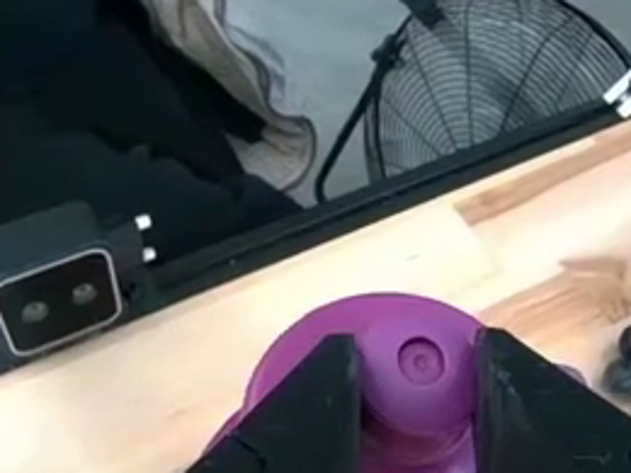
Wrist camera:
Say which is nearer to the lens: point (450,209) or point (115,107). Reply in plain English.
Point (450,209) is closer.
distance camera point (620,151)
Reply in plain English.
Its depth is about 0.421 m.
Guess how far point (328,471) is from the lens. Reply in plain English.
Approximately 0.070 m.
Which is closer to where the photo was taken from, point (607,326) or point (263,195)? Reply in plain English.
Pretty sure it's point (607,326).
depth from camera for point (78,212)
Reply in plain English.
I'd estimate 0.290 m.
